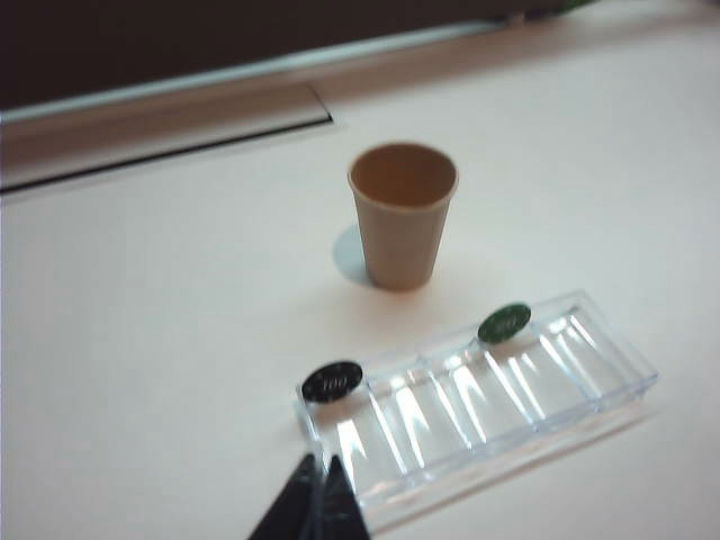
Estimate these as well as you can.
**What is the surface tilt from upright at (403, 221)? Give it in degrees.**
10

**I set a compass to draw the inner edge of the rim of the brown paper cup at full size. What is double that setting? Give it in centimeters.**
6.7

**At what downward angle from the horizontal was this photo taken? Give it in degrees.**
47

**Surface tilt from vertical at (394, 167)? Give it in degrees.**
21

